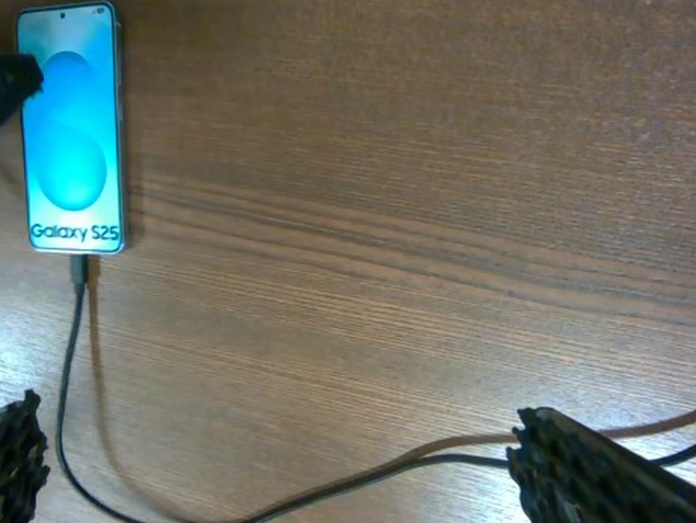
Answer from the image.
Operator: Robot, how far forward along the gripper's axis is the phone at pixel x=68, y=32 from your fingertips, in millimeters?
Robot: ~250 millimeters.
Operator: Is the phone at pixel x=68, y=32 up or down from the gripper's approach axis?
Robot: Up.
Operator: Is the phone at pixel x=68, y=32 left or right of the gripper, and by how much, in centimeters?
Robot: Left by 13.0 centimeters.
